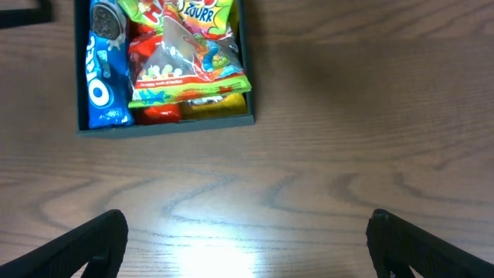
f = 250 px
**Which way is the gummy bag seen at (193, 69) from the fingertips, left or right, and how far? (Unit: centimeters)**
Left by 5.4 cm.

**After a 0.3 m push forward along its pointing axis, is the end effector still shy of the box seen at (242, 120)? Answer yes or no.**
No.

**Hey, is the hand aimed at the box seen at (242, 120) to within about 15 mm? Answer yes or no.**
No.

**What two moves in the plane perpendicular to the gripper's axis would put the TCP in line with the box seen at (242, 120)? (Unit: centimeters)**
Left by 0.4 cm, down by 3.1 cm.

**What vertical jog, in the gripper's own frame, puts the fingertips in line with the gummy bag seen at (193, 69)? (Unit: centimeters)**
Up by 2.8 cm.

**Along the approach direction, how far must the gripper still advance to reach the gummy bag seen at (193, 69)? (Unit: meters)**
Approx. 0.189 m.

